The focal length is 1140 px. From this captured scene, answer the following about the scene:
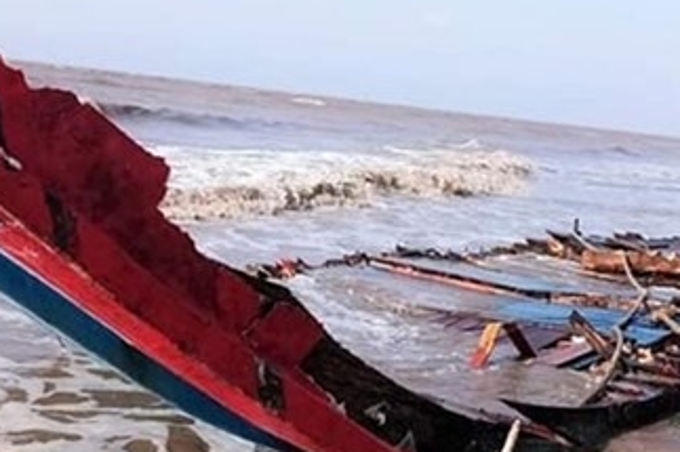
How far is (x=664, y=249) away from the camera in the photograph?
82.2 ft

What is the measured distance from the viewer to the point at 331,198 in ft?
96.2

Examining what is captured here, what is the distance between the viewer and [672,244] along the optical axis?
26.2 metres

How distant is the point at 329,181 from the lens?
3136cm

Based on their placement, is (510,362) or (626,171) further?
(626,171)

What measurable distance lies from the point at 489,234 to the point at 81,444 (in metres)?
19.1

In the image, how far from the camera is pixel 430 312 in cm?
1565

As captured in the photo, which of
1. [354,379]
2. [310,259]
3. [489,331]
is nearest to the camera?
[354,379]

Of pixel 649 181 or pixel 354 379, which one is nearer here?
pixel 354 379

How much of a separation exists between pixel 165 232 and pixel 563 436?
4.01 meters

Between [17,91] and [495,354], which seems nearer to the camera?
[17,91]

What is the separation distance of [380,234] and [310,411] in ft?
55.8

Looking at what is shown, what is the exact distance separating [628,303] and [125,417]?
950cm

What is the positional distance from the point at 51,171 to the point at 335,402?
7.88ft

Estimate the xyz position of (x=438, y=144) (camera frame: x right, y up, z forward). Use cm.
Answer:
(577, 477, 6668)

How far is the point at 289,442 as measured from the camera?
7611mm

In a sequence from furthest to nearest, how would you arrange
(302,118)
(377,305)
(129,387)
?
(302,118) → (377,305) → (129,387)

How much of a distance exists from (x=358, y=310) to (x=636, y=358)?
3.89m

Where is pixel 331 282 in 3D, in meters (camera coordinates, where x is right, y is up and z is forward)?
(-0.12, -0.85, 17.14)

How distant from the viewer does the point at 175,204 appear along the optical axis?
24.0m

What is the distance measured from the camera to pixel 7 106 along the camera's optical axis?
276 inches

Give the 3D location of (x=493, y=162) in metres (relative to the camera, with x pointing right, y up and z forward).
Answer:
(6.76, 2.77, 50.18)

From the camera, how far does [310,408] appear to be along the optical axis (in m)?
7.57
